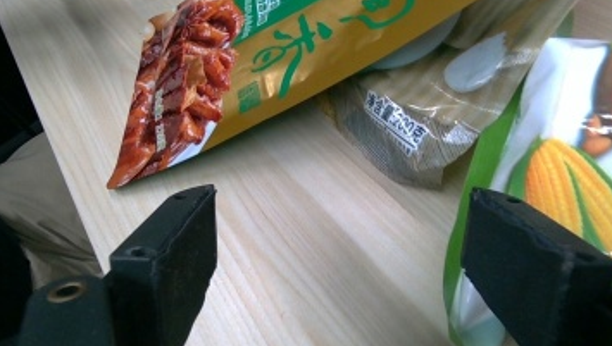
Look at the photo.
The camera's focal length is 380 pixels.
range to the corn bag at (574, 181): 4.1 inches
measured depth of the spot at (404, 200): 6.7 inches
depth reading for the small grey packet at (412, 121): 6.1 inches
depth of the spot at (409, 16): 6.0 inches
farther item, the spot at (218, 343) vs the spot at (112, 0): the spot at (112, 0)
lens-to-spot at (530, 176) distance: 4.4 inches
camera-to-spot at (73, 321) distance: 2.2 inches
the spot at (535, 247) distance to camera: 2.8 inches
